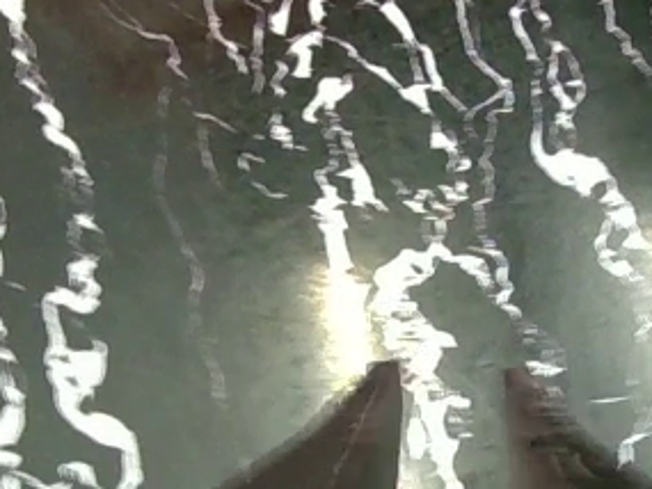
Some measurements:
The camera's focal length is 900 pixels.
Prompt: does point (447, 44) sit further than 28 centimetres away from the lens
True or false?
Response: true

